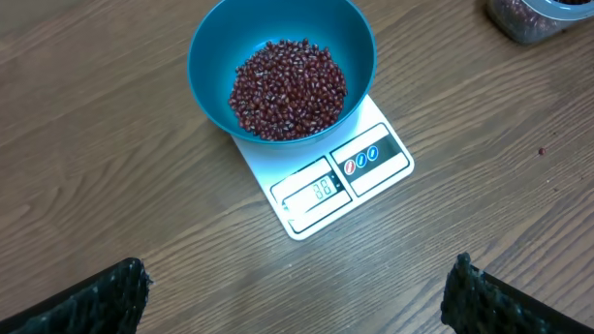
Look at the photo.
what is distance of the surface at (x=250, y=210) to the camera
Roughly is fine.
34 centimetres
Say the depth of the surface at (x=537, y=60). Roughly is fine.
37 centimetres
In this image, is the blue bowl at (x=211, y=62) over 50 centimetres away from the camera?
no
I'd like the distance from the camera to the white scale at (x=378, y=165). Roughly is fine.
33 centimetres
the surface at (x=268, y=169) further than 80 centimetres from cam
no
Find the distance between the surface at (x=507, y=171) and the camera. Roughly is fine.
33 centimetres
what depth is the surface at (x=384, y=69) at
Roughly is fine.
38 centimetres
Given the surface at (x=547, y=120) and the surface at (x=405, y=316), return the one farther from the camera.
the surface at (x=547, y=120)
